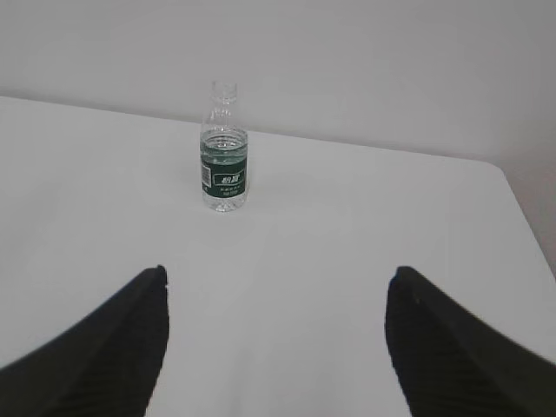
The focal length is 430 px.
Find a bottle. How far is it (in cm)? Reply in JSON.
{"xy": [222, 134], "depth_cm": 51.3}
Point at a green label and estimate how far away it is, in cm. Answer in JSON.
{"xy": [222, 180], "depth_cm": 54.0}
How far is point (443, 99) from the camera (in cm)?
69.8
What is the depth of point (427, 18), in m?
0.622
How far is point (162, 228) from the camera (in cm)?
54.4
